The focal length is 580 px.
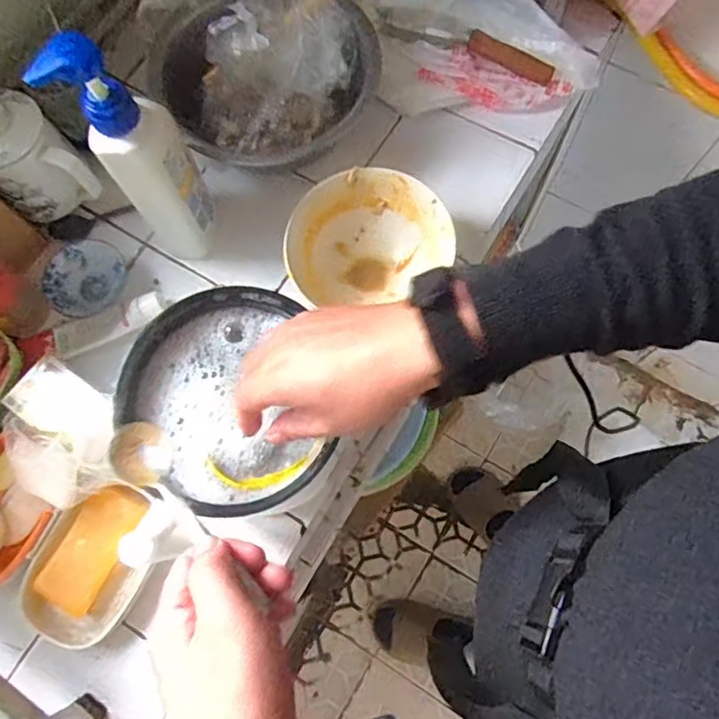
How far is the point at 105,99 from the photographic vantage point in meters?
0.42

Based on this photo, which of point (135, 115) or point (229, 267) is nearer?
point (135, 115)

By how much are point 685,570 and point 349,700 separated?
1.20 metres

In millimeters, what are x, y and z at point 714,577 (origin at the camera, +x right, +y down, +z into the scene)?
(148, 91, 242)

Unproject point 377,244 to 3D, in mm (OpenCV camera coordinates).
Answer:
(18, -115, 581)

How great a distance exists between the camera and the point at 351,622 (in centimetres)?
130.5

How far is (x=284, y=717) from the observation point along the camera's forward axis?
24.8cm

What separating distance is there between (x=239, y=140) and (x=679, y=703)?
23.62 inches

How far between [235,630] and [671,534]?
8.38 inches

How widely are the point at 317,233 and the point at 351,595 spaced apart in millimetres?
1012

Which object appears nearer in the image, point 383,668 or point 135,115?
point 135,115

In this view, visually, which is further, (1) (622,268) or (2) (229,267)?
(2) (229,267)

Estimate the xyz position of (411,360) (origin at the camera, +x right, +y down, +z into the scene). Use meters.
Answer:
(0.027, 0.001, 0.304)

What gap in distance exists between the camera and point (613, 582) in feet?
0.96

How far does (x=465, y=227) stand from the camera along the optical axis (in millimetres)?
606

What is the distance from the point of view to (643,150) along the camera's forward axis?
864mm

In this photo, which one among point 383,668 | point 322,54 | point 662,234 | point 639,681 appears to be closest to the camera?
point 639,681

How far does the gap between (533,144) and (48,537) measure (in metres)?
0.62

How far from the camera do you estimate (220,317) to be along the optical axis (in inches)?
18.51

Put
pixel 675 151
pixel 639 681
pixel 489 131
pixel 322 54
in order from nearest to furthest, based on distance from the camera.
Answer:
1. pixel 639 681
2. pixel 322 54
3. pixel 489 131
4. pixel 675 151

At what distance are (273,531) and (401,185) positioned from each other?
1.117 ft

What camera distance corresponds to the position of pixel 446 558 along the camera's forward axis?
1.34 m

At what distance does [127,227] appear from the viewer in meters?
0.63
